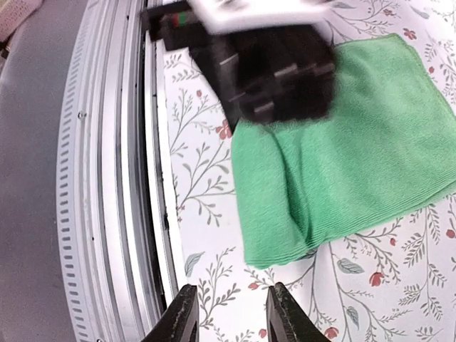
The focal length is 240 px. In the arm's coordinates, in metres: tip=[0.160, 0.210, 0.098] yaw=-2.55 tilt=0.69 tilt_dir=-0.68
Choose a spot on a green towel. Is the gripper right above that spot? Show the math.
Green towel: pixel (315, 183)
Going straight down, the gripper lands at: (250, 271)
Offset right in the image ≈ 0.045 m
Offset up in the image ≈ 0.056 m
Image right, in the arm's axes = (cos(yaw), sin(yaw)) = (cos(-2.55), sin(-2.55)) = (-0.830, -0.558)
Image up, in the arm's axes = (-sin(yaw), cos(yaw)) = (0.558, -0.830)
Move = offset right * image right + offset up * image up = 0.045 * (-0.830, -0.558) + 0.056 * (0.558, -0.830) = (-0.006, -0.072) m
New position = tip + move = (0.160, 0.210) + (-0.006, -0.072) = (0.154, 0.138) m
Length of the move = sqrt((-0.006)^2 + (-0.072)^2) = 0.072 m
Lined up (within 0.02 m)? 0.072 >= 0.02, so no
